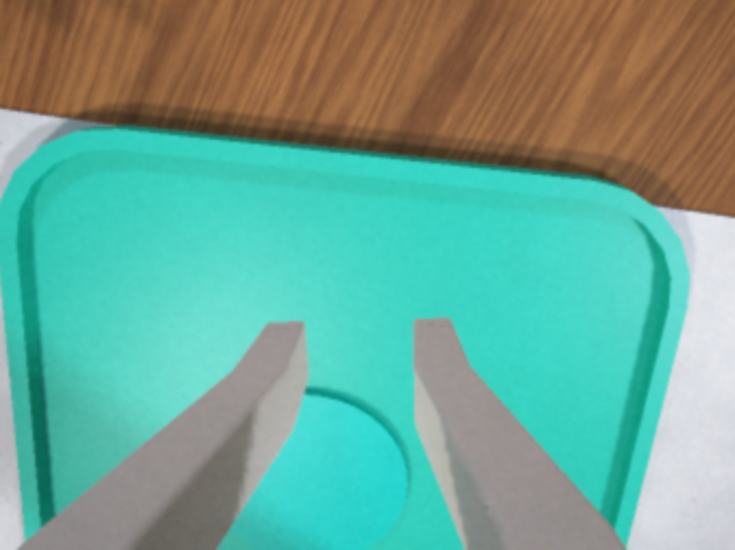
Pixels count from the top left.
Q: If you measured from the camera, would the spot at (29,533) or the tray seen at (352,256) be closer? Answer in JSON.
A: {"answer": "tray seen at (352,256)"}
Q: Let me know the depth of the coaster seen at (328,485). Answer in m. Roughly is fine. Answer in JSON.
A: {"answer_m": 0.29}
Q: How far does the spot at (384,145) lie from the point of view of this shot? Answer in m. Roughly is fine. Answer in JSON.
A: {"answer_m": 0.24}
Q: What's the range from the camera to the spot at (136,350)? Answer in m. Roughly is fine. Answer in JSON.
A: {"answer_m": 0.28}
